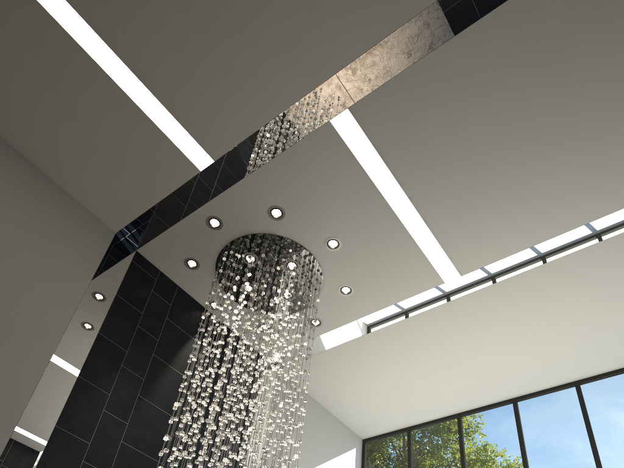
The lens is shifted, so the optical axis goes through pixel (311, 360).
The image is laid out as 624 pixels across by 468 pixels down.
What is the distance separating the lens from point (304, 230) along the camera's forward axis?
5.72 meters

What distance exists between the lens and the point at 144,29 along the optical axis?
14.1 feet

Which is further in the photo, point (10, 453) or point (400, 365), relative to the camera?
point (400, 365)

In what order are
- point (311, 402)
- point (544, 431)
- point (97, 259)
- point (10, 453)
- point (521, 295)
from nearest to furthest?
point (10, 453) → point (97, 259) → point (521, 295) → point (544, 431) → point (311, 402)

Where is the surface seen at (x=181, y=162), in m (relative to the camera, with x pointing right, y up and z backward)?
(-1.29, 1.96, -5.22)

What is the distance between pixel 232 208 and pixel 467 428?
479 cm

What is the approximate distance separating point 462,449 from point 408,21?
5.63m

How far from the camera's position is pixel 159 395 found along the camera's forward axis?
19.0 feet

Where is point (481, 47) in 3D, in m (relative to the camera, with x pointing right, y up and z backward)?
(1.34, 2.48, -4.16)

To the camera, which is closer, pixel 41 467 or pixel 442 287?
pixel 41 467

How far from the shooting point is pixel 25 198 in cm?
520

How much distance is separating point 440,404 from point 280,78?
523 cm

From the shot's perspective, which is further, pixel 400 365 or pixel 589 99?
pixel 400 365

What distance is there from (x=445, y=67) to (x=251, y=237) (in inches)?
101

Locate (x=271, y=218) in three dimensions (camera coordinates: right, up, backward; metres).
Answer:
(-0.44, 1.52, -5.64)

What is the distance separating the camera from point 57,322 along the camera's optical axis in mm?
5052

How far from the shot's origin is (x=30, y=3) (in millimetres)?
4222

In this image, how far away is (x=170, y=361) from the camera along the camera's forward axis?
19.9ft

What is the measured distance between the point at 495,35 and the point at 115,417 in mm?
4728

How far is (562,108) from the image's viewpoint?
176 inches

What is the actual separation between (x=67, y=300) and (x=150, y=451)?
173 cm

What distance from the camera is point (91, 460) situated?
4886mm

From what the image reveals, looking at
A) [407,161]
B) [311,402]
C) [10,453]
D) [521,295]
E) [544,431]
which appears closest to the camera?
[10,453]
